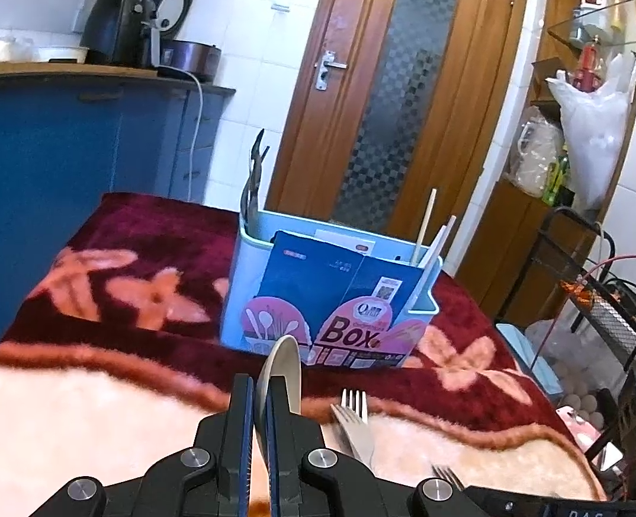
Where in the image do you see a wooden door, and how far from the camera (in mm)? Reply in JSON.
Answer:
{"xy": [407, 75], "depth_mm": 1364}

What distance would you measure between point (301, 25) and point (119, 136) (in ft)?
3.15

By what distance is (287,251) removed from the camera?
0.837ft

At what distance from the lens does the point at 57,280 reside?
0.29 meters

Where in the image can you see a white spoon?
(280, 368)

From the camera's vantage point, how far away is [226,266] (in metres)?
0.41

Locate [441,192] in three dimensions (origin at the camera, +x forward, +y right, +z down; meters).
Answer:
(1.533, 0.548, -0.293)

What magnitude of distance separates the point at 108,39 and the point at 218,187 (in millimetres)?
883

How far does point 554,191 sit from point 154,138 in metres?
1.30

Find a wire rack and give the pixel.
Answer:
(626, 312)

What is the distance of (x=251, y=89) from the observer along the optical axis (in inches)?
57.38

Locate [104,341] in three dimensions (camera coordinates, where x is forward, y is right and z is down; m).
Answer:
(0.244, -0.165, 0.063)

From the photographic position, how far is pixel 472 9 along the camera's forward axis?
3.954ft

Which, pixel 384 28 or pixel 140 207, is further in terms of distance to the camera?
pixel 384 28

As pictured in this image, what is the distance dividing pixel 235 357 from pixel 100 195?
0.77m

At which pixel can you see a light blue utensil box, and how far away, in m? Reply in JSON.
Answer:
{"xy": [330, 300], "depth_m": 0.273}

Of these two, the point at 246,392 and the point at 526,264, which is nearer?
the point at 246,392

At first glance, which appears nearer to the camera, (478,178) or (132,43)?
(132,43)

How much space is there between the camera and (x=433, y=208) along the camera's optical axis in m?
1.56

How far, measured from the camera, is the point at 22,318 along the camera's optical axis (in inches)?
9.08

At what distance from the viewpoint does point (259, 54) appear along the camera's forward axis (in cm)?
139.6
